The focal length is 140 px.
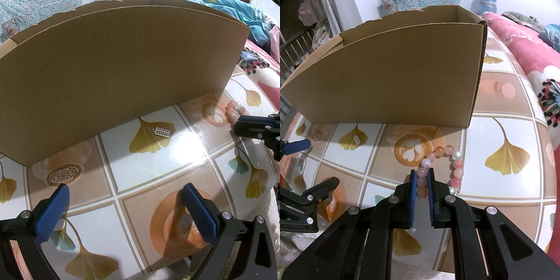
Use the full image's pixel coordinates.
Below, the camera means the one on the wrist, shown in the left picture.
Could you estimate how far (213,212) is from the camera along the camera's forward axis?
68mm

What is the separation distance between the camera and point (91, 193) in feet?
0.367

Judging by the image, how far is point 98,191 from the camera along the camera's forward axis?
11.3cm

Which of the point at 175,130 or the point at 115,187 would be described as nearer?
the point at 115,187

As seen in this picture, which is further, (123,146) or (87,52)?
(123,146)

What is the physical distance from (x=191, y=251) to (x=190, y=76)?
16.2cm

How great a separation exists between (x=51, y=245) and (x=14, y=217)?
0.058m

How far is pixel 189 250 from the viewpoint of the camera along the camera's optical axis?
0.288ft

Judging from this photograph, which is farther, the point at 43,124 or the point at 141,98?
the point at 141,98

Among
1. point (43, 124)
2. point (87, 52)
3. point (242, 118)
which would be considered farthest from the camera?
point (242, 118)

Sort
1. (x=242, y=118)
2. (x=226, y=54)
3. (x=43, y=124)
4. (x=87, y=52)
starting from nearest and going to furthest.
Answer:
(x=87, y=52) → (x=43, y=124) → (x=226, y=54) → (x=242, y=118)

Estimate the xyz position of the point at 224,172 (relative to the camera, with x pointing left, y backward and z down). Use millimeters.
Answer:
(-87, -121, 31)

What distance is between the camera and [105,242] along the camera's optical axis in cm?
9.2

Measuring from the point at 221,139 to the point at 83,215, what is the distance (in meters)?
0.160

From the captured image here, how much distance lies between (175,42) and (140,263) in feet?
0.571

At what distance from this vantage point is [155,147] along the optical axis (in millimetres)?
133

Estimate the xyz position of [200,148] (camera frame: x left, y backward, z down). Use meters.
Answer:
(-0.061, -0.133, 0.008)

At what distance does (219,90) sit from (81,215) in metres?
0.233

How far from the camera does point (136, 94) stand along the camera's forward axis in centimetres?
11.6

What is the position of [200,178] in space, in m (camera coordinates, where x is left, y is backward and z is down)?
(-0.058, -0.119, 0.035)

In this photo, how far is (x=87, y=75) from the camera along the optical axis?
77 millimetres

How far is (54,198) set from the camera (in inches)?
2.99

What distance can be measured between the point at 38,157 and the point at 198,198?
0.152 metres
